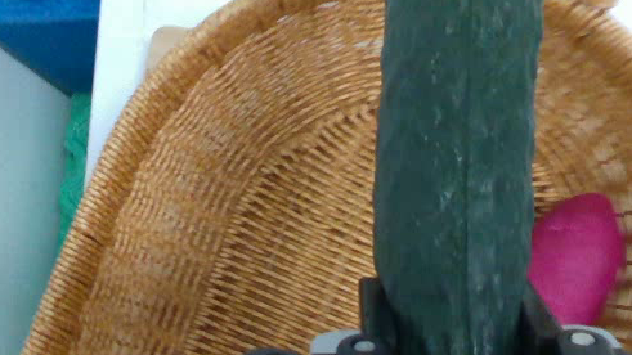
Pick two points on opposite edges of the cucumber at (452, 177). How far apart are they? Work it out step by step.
True size ≈ 3.3 cm
Edges: (376, 173), (530, 182)
Apparent size = √((530 - 376)² + (182 - 173)²) = 154 px
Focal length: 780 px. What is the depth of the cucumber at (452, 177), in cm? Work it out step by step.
Depth = focal length × true size / apparent size = 780 × 3.3 / 154 = 16.7 cm
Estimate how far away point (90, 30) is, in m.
0.573
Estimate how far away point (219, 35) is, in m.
0.339
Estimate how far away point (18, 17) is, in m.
0.565
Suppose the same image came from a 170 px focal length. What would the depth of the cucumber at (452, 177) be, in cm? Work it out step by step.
Depth = focal length × true size / apparent size = 170 × 3.3 / 154 = 3.6 cm
